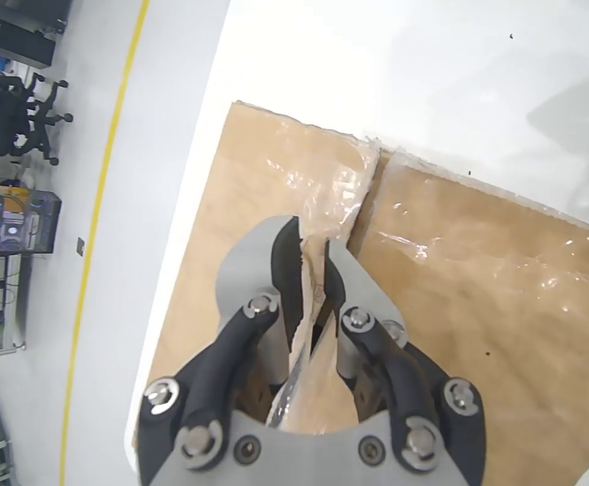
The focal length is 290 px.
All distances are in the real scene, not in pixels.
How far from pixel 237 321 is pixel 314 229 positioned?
0.236 ft

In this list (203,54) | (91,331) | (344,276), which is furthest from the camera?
(91,331)

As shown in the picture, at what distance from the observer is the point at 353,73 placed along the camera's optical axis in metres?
0.316

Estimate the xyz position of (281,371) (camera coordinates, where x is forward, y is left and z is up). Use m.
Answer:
(0.095, 0.004, -0.042)

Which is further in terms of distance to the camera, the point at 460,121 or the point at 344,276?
the point at 460,121

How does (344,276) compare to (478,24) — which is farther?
(478,24)

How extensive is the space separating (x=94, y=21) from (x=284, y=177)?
2.965 m

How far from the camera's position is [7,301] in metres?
2.557

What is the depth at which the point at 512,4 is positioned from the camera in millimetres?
231

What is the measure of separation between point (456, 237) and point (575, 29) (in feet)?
0.839

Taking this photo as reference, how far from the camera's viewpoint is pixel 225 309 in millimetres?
100

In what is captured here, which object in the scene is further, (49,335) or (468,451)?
(49,335)

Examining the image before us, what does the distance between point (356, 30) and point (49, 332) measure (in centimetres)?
308.5

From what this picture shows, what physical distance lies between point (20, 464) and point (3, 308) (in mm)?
1941

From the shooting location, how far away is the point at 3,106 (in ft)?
6.894

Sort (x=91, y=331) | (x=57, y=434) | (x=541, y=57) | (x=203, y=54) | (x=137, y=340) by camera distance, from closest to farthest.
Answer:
(x=541, y=57)
(x=203, y=54)
(x=137, y=340)
(x=91, y=331)
(x=57, y=434)

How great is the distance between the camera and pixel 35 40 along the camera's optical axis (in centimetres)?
247.2

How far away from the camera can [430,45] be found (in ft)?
0.890

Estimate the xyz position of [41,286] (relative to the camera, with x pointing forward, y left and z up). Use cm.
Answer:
(249.6, 216.5, -37.0)

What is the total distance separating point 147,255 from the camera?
1.611 meters

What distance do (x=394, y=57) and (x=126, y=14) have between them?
92.89 inches

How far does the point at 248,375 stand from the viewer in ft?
0.261

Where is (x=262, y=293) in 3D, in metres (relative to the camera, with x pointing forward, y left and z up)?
(0.098, 0.011, -0.017)
